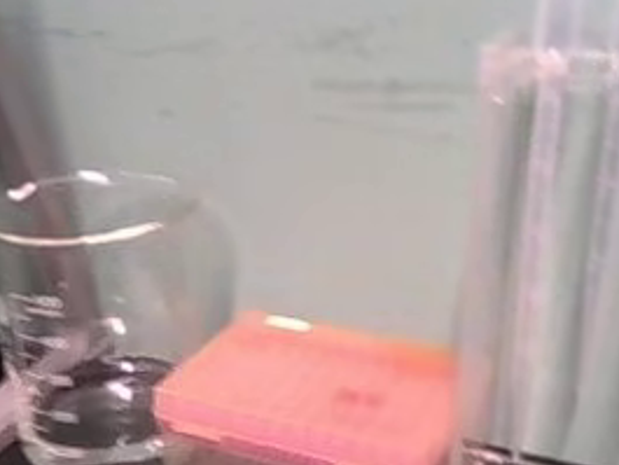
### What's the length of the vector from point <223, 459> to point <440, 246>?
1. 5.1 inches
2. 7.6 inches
1

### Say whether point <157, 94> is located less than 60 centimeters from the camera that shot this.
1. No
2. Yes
2

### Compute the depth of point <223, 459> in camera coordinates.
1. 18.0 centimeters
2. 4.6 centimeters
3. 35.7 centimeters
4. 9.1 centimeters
3

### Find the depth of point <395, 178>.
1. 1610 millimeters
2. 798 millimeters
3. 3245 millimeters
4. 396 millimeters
4

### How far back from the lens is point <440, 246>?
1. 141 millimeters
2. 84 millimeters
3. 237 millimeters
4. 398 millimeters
4

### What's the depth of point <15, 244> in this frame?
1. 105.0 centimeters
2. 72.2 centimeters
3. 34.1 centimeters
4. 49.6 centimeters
3

